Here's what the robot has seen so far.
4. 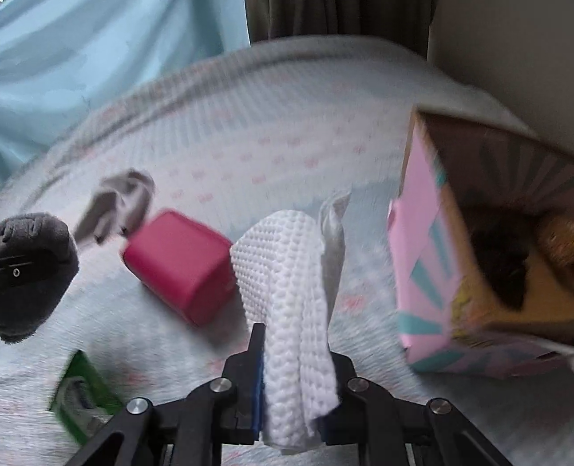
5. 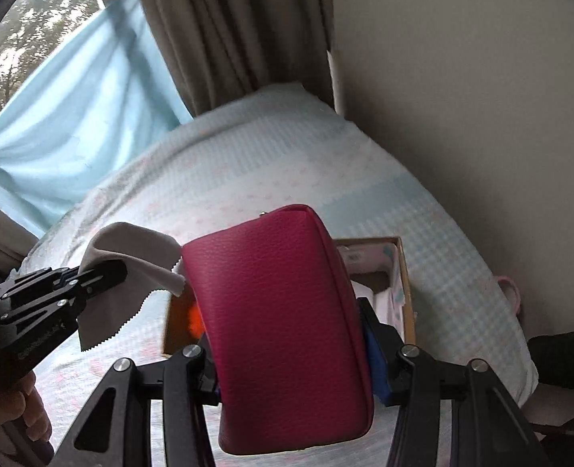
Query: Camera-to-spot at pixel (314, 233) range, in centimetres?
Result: 9.6 centimetres
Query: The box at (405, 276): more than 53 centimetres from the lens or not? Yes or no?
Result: No
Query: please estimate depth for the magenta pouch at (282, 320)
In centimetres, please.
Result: 8.4 centimetres
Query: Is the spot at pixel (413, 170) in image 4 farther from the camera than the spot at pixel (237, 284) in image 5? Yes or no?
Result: Yes
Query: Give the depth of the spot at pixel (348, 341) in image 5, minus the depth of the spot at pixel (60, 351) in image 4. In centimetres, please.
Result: -11.2 centimetres
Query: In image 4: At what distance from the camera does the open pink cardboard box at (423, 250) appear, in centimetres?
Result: 15.8 centimetres
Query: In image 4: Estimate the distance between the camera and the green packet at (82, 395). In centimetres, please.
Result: 13.8 centimetres
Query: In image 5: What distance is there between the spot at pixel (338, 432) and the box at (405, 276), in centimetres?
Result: 23.4 centimetres
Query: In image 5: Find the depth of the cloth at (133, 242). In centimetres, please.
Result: 17.0 centimetres
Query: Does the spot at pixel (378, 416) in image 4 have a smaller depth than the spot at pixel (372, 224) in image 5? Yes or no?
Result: Yes
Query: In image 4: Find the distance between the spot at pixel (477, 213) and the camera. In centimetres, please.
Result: 23.0 centimetres
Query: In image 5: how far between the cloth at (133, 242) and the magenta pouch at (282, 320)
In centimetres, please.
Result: 15.1 centimetres
